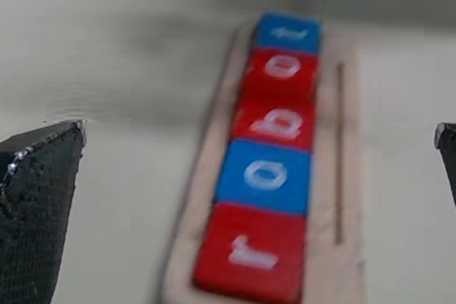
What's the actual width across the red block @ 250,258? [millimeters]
Approximately 31 millimeters.
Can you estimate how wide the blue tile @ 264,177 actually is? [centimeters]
Around 3.0 centimeters, I'd say.
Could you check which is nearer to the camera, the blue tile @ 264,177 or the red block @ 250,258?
The red block is in front.
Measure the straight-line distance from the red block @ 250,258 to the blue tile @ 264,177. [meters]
Roughly 0.035 meters.
